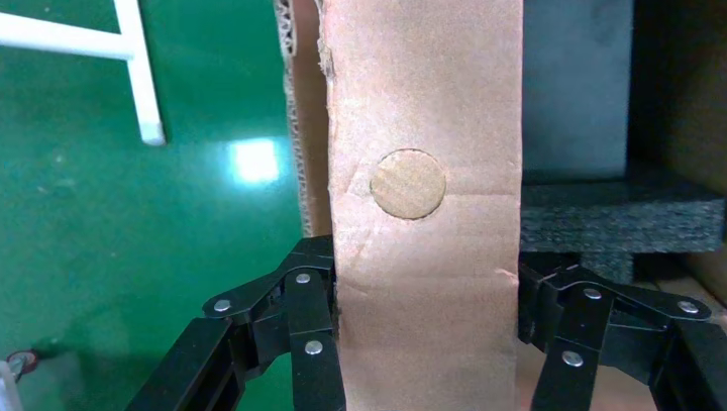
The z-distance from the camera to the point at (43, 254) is 1.59m.
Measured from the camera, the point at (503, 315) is 0.13m away.
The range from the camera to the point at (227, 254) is 1.39m.
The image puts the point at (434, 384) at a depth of 0.14m.
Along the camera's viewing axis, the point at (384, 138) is 0.12m out.
